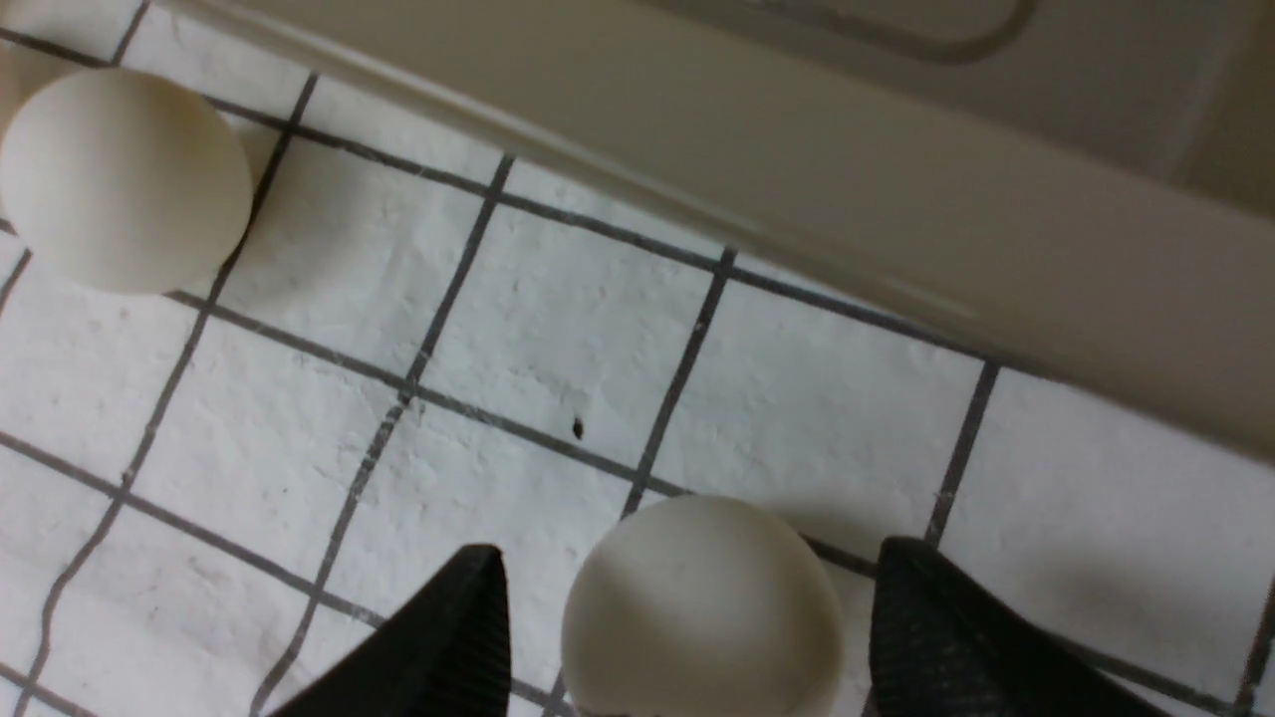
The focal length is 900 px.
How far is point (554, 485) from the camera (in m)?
0.158
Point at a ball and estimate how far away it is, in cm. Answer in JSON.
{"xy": [126, 177], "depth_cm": 15.6}
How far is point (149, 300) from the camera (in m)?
0.182
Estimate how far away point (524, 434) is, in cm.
16.1
